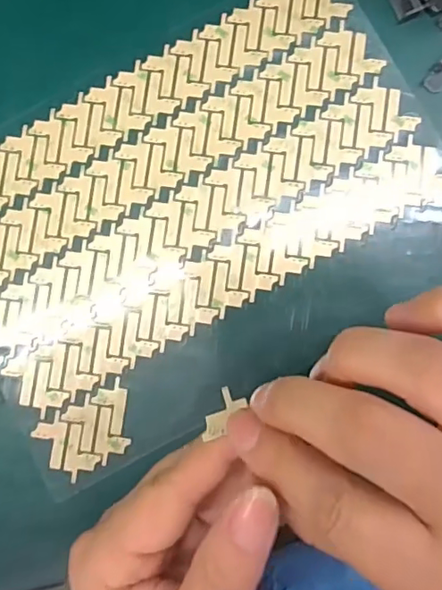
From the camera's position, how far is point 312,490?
0.531ft

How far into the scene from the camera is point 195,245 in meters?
0.267

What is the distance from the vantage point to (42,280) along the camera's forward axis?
276mm

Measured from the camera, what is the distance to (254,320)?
26.7 centimetres

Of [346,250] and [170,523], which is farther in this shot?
[346,250]

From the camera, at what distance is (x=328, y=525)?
6.20 inches

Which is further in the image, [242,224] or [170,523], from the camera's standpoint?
[242,224]

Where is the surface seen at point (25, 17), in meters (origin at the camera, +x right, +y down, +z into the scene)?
(-0.100, -0.141, 0.264)

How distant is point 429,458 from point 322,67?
7.56 inches

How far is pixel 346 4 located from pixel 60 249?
0.622ft

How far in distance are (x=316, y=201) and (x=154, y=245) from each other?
0.272 ft

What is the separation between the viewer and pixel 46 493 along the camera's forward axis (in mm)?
281

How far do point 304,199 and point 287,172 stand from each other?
16 mm

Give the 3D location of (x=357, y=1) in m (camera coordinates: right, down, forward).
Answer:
(0.069, -0.147, 0.254)

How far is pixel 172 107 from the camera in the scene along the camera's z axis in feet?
0.865

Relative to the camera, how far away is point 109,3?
26.1cm

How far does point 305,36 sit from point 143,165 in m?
0.105

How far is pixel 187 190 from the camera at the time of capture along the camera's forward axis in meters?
0.266

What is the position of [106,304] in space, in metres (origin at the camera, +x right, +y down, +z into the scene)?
(-0.056, 0.004, 0.274)

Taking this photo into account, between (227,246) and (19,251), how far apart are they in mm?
105
